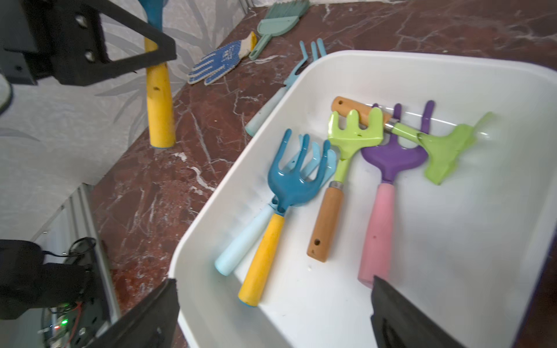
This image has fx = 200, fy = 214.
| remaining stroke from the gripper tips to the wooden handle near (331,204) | 5 in |
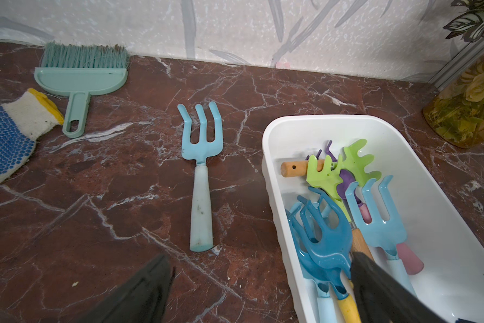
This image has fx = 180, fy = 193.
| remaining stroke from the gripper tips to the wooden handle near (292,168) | 7 in |
